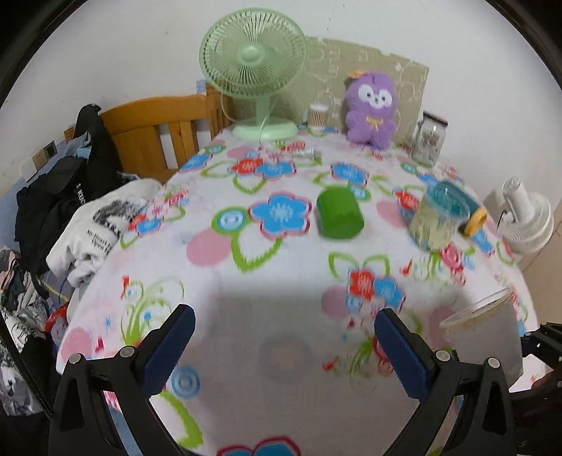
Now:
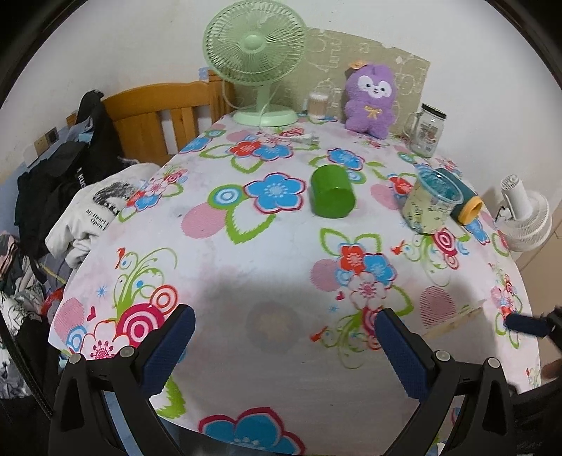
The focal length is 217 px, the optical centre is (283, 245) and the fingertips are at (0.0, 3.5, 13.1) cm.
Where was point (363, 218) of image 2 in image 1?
[371, 238]
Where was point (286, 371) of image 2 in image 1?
[300, 401]
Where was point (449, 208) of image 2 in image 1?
[456, 225]
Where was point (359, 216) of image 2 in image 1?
[366, 237]
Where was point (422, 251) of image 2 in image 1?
[430, 269]
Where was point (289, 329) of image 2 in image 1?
[301, 360]
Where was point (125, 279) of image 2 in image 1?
[131, 311]
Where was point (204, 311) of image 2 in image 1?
[214, 343]
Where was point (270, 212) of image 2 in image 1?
[276, 237]
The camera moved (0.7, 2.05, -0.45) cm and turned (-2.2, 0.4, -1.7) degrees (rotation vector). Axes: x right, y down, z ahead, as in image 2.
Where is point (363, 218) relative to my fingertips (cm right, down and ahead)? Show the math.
Match in image 1: (371, 238)
Lens distortion: too large to triangulate
Estimated depth ≈ 26.9 cm
Right of the camera ≈ 10.6 cm
Down from the camera ≈ -3.6 cm
Offset = (right, down, depth) - fingertips = (10.6, -3.6, 26.9) - (0.0, 3.5, 13.1) = (10.6, -7.1, 13.8) cm
Is that point where the fingertips would close? no
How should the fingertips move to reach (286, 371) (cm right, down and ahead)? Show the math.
Match in image 1: (300, 401)
Lens distortion: too large to triangulate
Estimated depth ≈ 14.8 cm
Right of the camera ≈ 0.2 cm
Down from the camera ≈ 9.9 cm
Offset = (right, down, depth) - fingertips = (0.2, 9.9, 14.8) - (0.0, 3.5, 13.1) = (0.2, 6.4, 1.7) cm
Is that point where the fingertips would close? no
